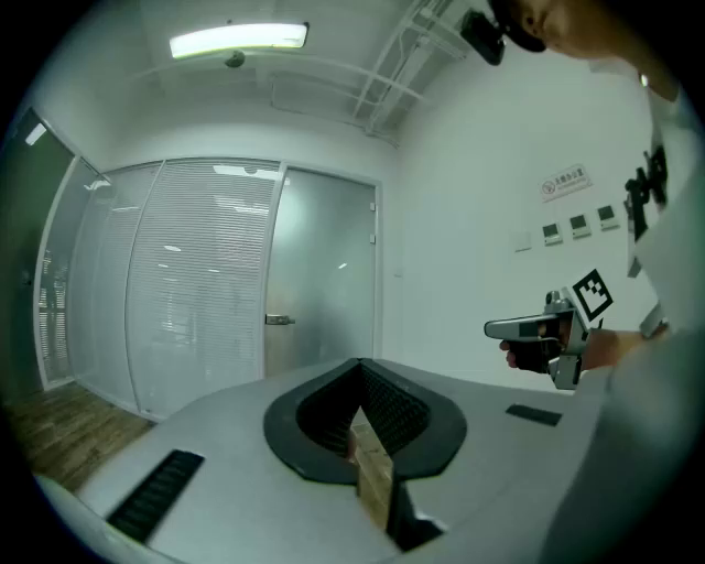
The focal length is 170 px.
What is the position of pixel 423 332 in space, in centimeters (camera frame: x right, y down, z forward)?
(53.4, 39.4, 116.9)

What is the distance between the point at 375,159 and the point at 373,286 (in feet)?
4.357

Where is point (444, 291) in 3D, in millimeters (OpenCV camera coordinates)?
(626, 77, 1050)

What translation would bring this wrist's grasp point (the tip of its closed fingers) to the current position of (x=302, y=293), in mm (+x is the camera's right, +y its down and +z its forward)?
(-380, 46, 1084)

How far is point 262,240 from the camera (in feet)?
3.597

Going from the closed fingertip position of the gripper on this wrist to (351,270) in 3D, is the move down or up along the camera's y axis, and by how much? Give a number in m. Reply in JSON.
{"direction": "up", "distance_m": 0.132}

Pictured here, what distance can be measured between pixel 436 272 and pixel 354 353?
89.1 centimetres

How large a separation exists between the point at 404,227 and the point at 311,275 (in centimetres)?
94.7

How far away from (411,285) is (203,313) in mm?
1598

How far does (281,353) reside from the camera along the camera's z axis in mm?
1102

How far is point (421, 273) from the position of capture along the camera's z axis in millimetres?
1252

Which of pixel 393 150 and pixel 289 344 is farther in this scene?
pixel 393 150

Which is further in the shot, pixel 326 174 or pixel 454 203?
pixel 326 174

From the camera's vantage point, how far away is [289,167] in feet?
4.033

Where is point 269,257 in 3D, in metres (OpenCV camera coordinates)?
(-0.601, -0.166, 1.118)

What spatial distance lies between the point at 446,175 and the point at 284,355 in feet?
5.987

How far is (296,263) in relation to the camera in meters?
1.201

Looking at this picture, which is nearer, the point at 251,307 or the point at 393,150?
the point at 251,307

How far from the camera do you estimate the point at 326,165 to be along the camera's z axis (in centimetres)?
131.7

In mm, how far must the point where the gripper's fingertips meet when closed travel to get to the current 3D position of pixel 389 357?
1392

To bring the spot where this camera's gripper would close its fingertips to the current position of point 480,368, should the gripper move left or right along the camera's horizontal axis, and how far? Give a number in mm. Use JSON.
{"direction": "right", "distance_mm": 723}

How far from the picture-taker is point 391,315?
136.4cm

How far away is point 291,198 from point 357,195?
1.924ft

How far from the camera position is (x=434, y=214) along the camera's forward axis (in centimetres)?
116.7

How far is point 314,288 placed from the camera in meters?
1.226
